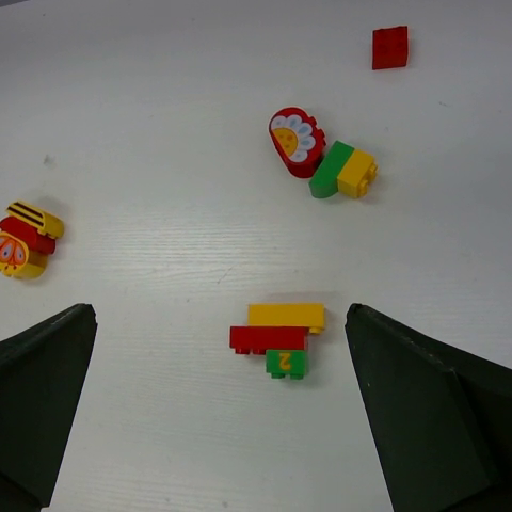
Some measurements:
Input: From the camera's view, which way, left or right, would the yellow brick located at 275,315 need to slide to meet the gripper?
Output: left
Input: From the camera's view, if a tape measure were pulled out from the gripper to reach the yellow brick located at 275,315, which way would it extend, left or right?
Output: right
